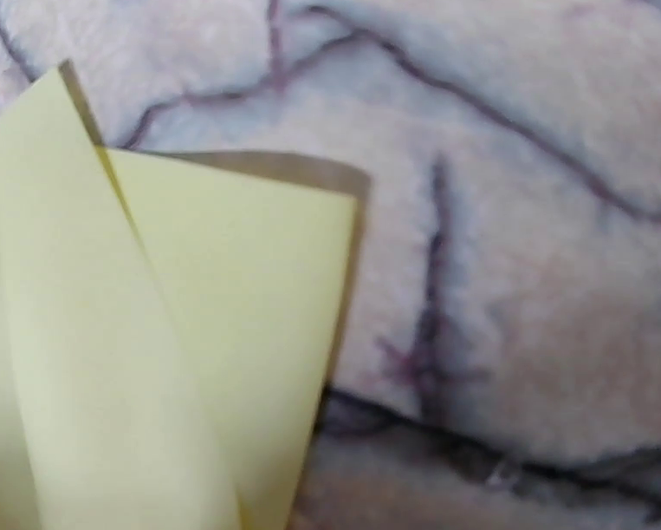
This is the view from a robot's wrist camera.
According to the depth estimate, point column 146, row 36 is 8.7 cm from the camera.
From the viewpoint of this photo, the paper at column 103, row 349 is 9.1 cm away.
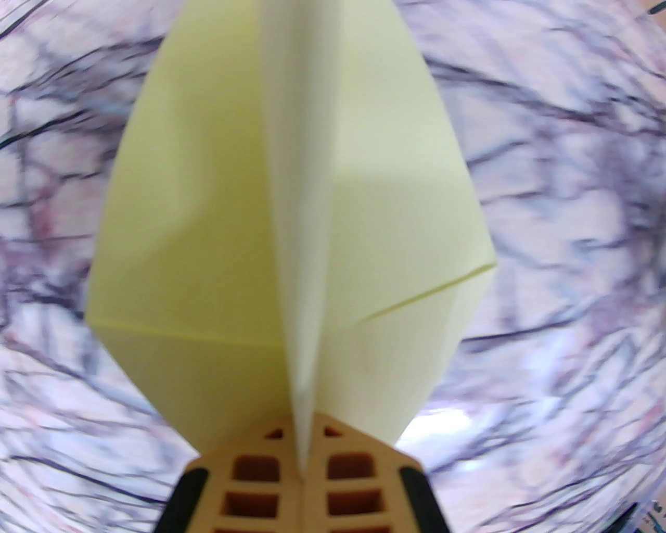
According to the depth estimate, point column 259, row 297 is 8.0 cm from the camera.
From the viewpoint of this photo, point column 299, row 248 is 8.0 cm away.
